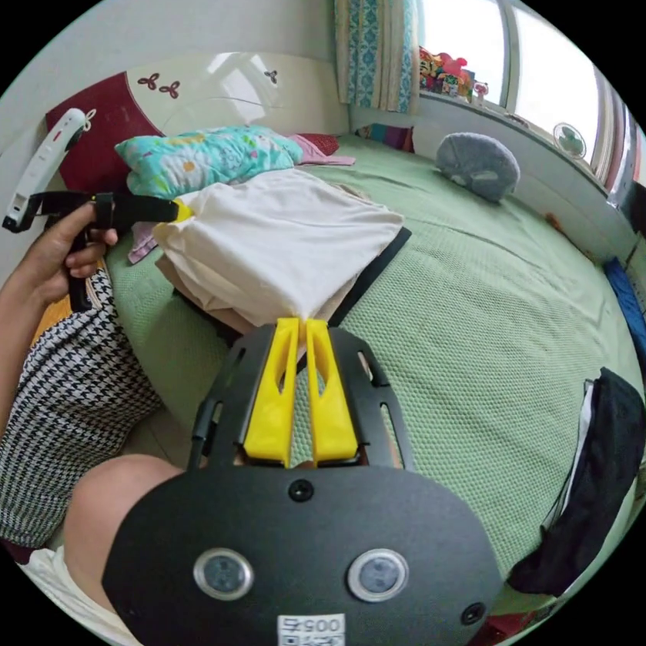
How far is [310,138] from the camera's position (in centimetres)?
91.5

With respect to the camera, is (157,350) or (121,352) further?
(121,352)

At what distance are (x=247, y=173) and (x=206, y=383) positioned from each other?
0.582 metres

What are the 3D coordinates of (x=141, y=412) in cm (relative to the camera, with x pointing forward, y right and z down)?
(62.4, -72.0, 35.5)

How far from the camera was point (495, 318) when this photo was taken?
1.190 feet

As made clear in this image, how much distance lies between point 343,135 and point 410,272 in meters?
1.601

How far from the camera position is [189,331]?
347 mm

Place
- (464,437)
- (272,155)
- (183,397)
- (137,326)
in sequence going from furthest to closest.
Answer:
(272,155) → (137,326) → (183,397) → (464,437)

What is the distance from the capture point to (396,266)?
42.6 centimetres

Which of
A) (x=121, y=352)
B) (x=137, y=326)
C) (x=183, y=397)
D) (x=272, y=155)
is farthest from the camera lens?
(x=272, y=155)

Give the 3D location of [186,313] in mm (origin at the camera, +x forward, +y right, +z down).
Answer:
(366, -263, -19)

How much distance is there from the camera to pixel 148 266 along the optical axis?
0.434 m

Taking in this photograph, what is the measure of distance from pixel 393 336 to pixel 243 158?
62.6cm

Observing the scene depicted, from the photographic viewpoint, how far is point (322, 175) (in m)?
0.783

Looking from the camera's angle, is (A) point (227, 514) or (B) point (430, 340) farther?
(B) point (430, 340)

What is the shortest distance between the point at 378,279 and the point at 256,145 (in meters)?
0.566

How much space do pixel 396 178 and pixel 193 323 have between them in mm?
960

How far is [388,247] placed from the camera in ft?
1.334

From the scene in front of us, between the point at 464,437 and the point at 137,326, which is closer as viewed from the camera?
the point at 464,437

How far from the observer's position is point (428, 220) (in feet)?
1.824

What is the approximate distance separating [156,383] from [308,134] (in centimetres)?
134.1

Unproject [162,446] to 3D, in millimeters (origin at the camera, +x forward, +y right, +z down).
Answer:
(657, -665, 517)

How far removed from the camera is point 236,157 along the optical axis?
481 millimetres
